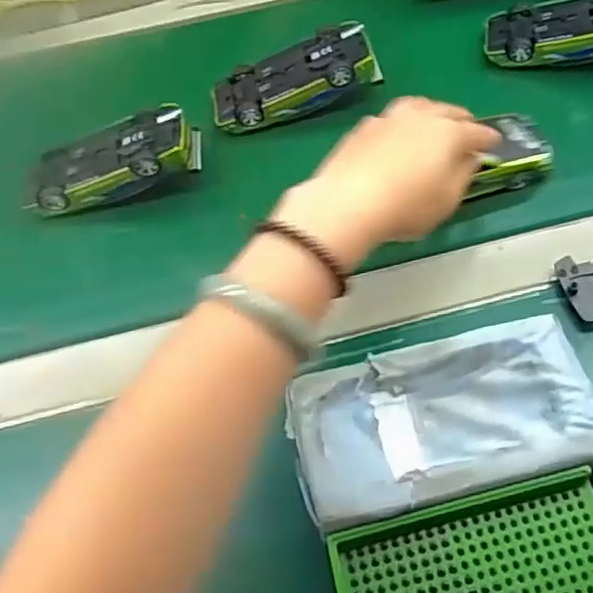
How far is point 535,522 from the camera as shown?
349 mm

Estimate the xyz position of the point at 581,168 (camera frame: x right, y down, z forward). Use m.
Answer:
(0.211, -0.095, 0.476)

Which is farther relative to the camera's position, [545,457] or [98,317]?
[98,317]

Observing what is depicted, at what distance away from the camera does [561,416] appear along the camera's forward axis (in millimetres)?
357

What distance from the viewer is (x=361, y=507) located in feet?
1.134

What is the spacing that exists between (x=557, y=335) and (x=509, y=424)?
0.056m

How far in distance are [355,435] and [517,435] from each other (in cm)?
8.5

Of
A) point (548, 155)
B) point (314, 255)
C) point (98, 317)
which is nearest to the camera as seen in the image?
point (314, 255)

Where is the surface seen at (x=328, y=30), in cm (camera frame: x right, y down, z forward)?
(2.6, -21.2, 51.1)

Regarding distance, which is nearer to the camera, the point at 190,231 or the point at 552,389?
the point at 552,389

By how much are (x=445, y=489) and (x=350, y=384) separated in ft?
0.238

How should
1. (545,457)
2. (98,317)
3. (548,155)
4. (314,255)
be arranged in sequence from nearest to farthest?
(314,255) < (545,457) < (548,155) < (98,317)

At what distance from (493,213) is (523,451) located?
21.3 cm

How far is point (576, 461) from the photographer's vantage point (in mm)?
343

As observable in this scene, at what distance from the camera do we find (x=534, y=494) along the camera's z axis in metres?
0.352

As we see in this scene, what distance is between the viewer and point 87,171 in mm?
482

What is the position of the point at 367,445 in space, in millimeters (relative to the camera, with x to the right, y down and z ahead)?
(39, 77, 366)

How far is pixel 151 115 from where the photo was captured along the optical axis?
48.3 cm

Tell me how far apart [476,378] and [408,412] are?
0.043m

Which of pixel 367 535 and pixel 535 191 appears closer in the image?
pixel 367 535

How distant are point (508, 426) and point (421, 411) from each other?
47 millimetres

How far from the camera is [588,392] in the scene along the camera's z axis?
354 millimetres

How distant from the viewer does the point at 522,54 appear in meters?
0.503
